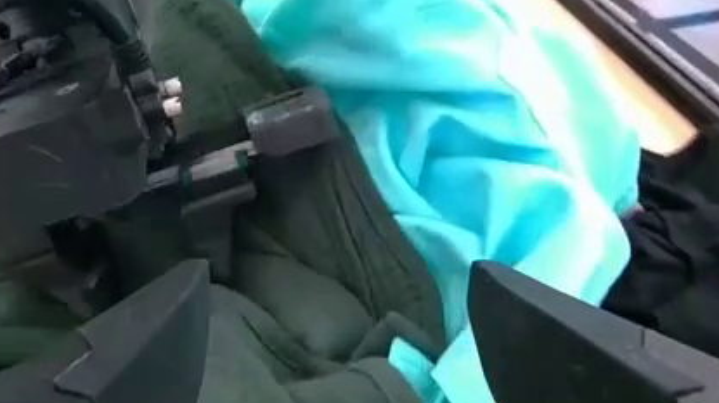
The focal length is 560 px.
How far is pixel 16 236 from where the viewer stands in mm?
161

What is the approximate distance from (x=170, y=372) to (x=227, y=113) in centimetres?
14.2

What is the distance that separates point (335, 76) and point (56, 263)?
117mm

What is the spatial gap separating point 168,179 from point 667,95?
45.7 centimetres

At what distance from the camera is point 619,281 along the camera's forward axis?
32.6 centimetres

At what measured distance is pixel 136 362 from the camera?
66 mm

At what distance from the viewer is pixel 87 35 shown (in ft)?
0.533

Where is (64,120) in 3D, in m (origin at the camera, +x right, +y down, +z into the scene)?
(-0.081, -0.023, 0.147)

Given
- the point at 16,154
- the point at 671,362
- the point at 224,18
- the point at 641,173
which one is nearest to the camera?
the point at 671,362

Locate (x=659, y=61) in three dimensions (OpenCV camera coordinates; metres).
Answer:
(0.257, -0.122, 0.526)

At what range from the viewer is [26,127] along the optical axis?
14.5cm

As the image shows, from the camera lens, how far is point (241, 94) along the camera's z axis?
0.209m

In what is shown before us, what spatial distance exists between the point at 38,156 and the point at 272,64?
90 mm

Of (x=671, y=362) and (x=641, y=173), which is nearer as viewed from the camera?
(x=671, y=362)

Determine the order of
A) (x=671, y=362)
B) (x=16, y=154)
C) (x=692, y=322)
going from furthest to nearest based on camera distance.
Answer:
(x=692, y=322)
(x=16, y=154)
(x=671, y=362)

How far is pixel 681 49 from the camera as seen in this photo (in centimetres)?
205.5

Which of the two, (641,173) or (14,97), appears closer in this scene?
(14,97)

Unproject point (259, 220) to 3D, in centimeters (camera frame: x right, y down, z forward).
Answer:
(-3.9, 0.7, 21.4)

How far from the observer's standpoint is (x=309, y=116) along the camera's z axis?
0.195 metres

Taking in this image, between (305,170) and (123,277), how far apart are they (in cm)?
7.7

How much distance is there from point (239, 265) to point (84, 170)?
7.4 cm

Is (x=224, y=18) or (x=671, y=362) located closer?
(x=671, y=362)

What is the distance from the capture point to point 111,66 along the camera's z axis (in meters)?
0.157
